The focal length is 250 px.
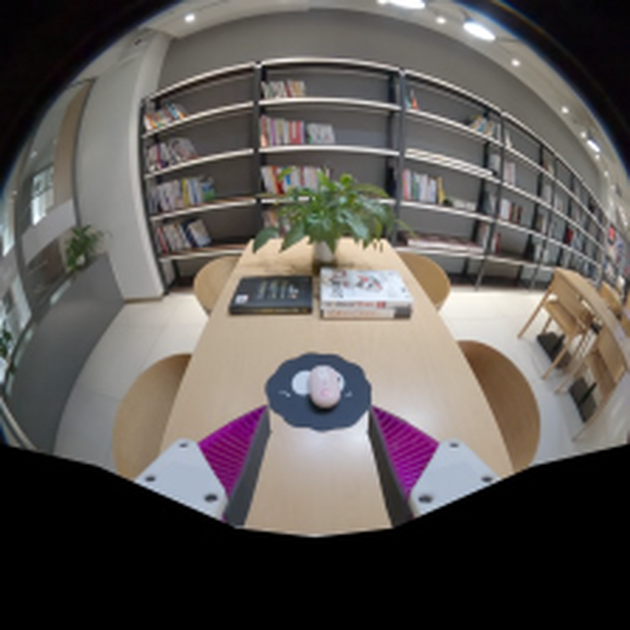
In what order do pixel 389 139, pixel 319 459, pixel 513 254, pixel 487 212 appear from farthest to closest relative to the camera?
pixel 513 254
pixel 487 212
pixel 389 139
pixel 319 459

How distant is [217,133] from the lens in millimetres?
1605

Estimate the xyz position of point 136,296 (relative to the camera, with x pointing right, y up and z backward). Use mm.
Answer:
(-1977, 193, -2179)

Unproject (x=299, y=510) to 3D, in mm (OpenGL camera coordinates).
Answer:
(-26, -314, -298)

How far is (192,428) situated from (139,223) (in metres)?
2.168

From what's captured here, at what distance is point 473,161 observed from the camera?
67.28 inches

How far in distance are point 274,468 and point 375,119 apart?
7.752 ft

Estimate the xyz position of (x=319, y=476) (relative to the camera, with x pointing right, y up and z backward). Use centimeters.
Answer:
(0.6, -27.4, -34.9)

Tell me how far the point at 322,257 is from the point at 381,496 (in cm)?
74.2

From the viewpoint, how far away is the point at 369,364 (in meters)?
0.557

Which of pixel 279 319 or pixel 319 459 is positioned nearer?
pixel 319 459

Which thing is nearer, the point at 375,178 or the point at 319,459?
the point at 319,459

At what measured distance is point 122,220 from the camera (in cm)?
165.0

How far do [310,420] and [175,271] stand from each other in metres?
2.690

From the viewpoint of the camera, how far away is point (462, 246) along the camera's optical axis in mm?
2091

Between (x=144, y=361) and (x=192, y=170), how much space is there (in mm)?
1757

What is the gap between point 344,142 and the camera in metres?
1.714

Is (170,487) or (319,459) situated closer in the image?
(170,487)

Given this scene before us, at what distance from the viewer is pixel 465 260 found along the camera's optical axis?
2444 millimetres

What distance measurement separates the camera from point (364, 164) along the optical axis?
6.084 feet

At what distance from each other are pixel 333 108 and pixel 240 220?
4.520 ft

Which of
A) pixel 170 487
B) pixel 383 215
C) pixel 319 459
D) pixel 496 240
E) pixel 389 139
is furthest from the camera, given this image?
pixel 496 240

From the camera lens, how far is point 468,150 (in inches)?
64.81
